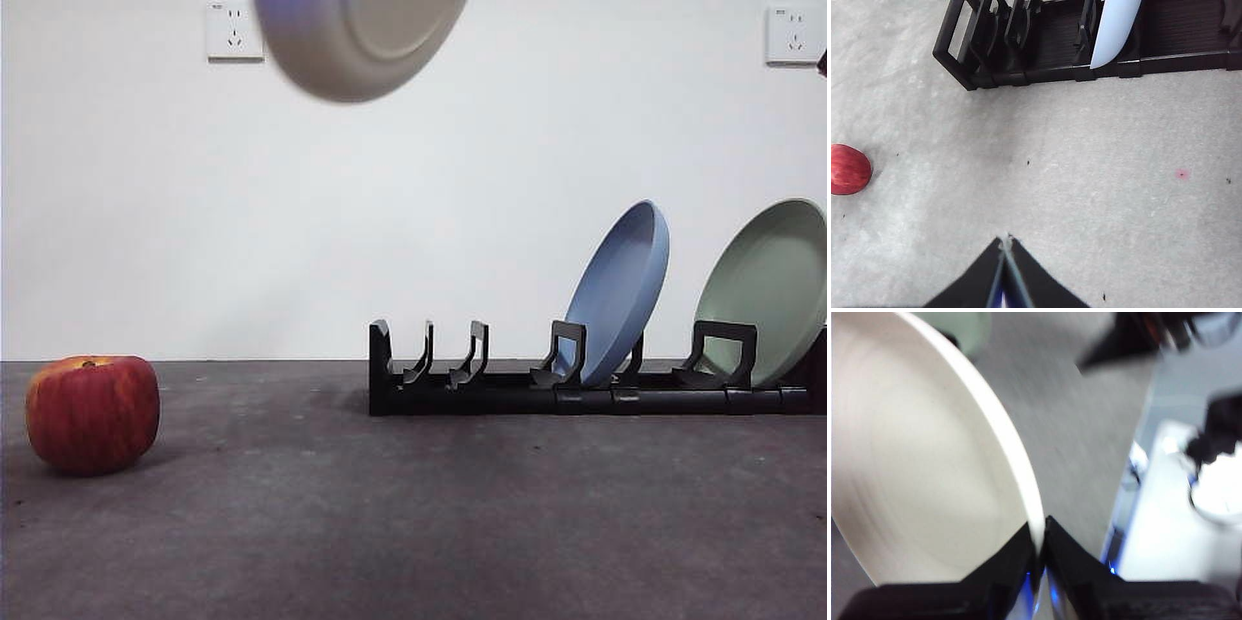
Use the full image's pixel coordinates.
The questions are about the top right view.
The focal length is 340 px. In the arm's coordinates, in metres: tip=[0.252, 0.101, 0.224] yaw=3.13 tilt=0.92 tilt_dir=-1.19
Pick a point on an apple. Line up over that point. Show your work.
Apple: pixel (841, 170)
Where the gripper would land: (1112, 303)
Offset right in the picture ≈ -0.328 m
Offset up in the picture ≈ 0.176 m
Picture right, in the arm's axes = (cos(yaw), sin(yaw)) = (cos(3.13), sin(3.13)) = (-1.000, 0.012)
Picture up, in the arm's axes = (-sin(yaw), cos(yaw)) = (-0.012, -1.000)
Move = offset right * picture right + offset up * picture up = -0.328 * (-1.000, 0.012) + 0.176 * (-0.012, -1.000) = (0.326, -0.180) m
Target = tip + move = (0.252, 0.101) + (0.326, -0.180) = (0.578, -0.079) m
Length of the move = sqrt(0.326^2 + (-0.180)^2) = 0.372 m
Lined up before the move (within 0.02 m)? 0.372 >= 0.02, so no
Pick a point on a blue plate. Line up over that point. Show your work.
Blue plate: pixel (1115, 30)
Where the gripper would land: (1112, 303)
Offset right in the picture ≈ 0.048 m
Offset up in the picture ≈ 0.194 m
Picture right, in the arm's axes = (cos(yaw), sin(yaw)) = (cos(3.13), sin(3.13)) = (-1.000, 0.012)
Picture up, in the arm's axes = (-sin(yaw), cos(yaw)) = (-0.012, -1.000)
Move = offset right * picture right + offset up * picture up = 0.048 * (-1.000, 0.012) + 0.194 * (-0.012, -1.000) = (-0.050, -0.193) m
Target = tip + move = (0.252, 0.101) + (-0.050, -0.193) = (0.202, -0.092) m
Length of the move = sqrt((-0.050)^2 + (-0.193)^2) = 0.199 m
Lined up before the move (within 0.02 m)? 0.199 >= 0.02, so no
